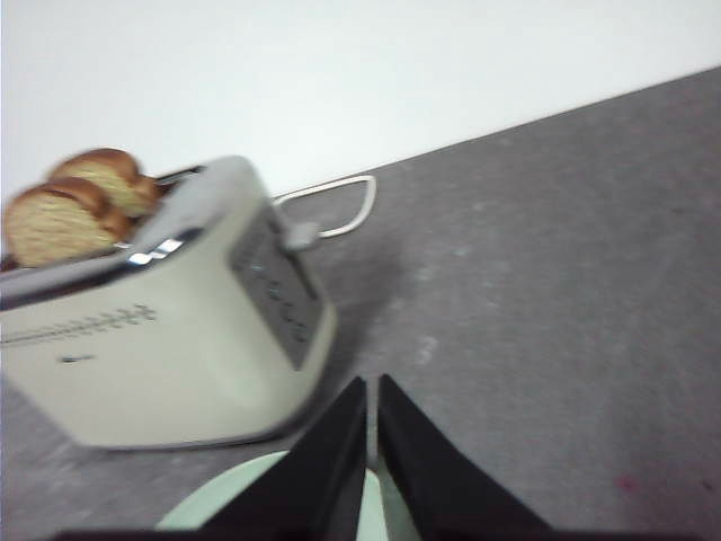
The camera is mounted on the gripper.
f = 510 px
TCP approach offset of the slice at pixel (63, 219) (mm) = 231
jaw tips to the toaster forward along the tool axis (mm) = 185
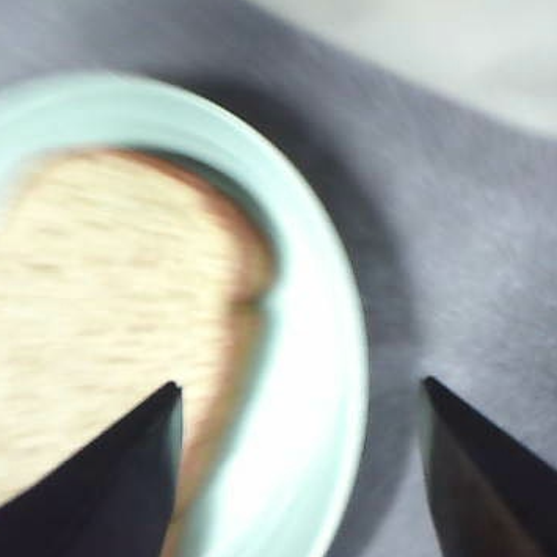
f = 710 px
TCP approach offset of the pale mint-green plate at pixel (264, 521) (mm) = 66
